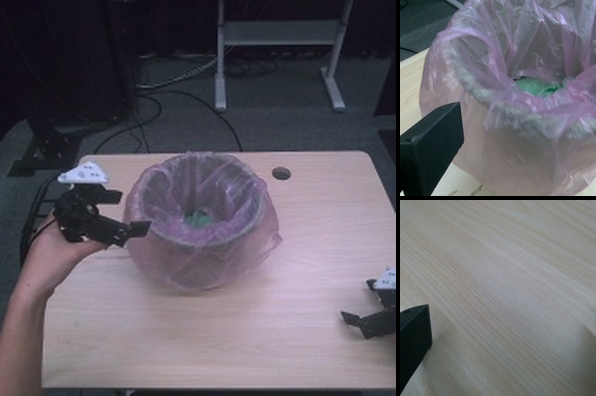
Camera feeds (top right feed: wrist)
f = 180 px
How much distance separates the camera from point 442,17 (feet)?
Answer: 5.9
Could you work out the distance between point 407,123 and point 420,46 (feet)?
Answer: 4.5
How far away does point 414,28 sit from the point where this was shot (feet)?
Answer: 5.6
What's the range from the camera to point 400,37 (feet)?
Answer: 5.4
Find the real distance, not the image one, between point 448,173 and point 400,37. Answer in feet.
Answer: 5.4
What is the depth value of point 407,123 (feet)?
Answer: 1.2
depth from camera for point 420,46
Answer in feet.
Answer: 5.1
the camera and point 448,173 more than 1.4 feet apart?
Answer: no
